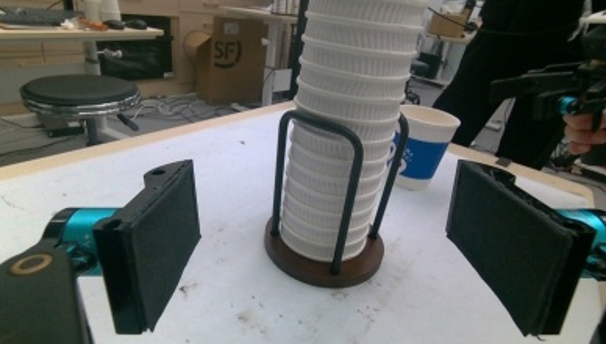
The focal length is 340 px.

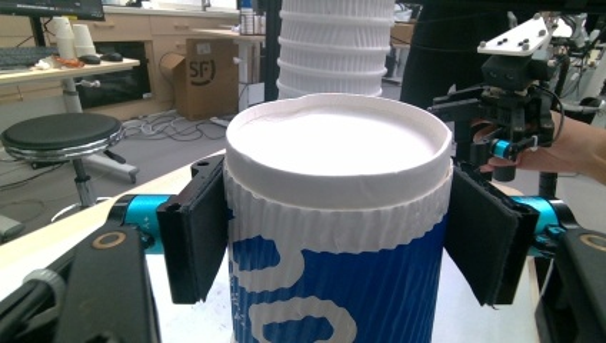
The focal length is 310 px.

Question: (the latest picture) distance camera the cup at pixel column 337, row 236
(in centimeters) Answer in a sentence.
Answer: The cup at pixel column 337, row 236 has a depth from the camera of 6.8 cm.

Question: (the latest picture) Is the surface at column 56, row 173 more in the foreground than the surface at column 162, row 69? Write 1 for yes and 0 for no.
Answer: 1

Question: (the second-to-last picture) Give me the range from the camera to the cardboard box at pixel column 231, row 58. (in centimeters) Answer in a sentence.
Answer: The cardboard box at pixel column 231, row 58 sits 257.9 cm from the camera.

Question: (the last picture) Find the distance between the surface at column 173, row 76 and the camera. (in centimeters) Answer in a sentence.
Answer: The surface at column 173, row 76 appears at a camera distance of 260.2 cm.

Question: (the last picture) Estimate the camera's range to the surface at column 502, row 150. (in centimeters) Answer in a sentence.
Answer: Along the camera's viewing axis, the surface at column 502, row 150 is 26.6 cm out.

